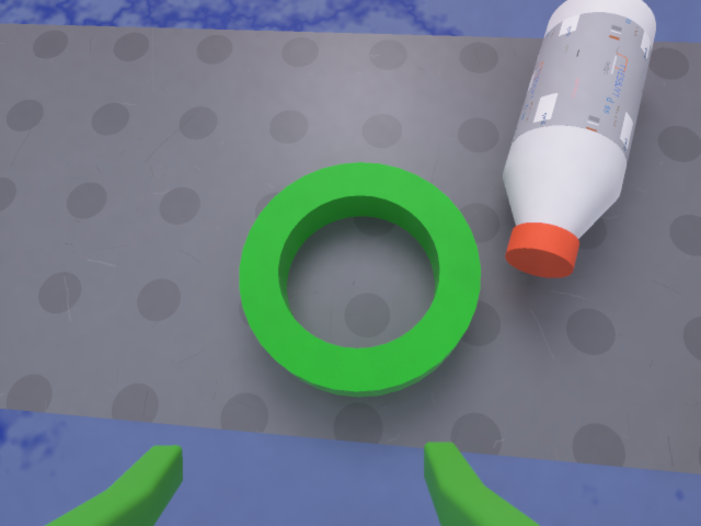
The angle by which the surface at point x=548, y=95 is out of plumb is 46°.
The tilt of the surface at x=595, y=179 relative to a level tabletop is 36°.
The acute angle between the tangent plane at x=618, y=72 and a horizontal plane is 18°.
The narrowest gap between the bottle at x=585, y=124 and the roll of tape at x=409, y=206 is 12 mm.
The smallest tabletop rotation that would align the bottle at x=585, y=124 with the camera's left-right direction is 70°.
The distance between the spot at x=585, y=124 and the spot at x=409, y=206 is 86 mm.
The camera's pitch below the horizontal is 70°.
